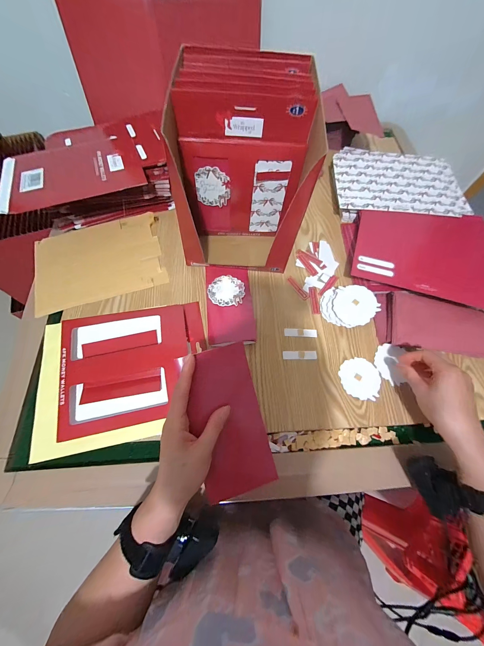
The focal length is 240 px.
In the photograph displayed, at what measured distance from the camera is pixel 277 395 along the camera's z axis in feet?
1.288

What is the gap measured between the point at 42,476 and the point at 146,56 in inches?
32.18

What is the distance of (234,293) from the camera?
0.447m

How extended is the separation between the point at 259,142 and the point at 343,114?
0.391m

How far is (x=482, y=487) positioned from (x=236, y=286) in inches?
16.40

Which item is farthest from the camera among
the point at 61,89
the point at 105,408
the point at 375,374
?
the point at 61,89

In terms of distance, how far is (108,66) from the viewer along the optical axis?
0.515 meters

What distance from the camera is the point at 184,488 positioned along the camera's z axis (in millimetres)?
242

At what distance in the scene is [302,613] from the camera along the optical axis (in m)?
0.225

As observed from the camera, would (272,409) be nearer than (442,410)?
No

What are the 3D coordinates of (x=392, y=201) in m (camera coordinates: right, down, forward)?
(0.315, -0.255, 0.506)

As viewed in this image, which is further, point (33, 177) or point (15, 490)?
point (33, 177)

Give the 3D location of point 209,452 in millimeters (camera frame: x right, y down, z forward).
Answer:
(-34, 137, 257)

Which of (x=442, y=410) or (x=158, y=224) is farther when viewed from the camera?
(x=158, y=224)

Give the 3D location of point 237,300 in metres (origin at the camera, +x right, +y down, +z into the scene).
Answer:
(-0.008, -0.041, 0.441)

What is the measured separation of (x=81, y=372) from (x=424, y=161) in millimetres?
827

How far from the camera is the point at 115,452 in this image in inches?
14.09

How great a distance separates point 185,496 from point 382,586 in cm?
94.6

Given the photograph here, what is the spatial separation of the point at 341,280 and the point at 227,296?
0.757ft

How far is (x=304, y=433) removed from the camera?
0.377 metres

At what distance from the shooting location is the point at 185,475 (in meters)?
0.242

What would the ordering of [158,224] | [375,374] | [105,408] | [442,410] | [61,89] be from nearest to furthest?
[442,410] < [105,408] < [375,374] < [158,224] < [61,89]

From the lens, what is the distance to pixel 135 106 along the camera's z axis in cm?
56.7
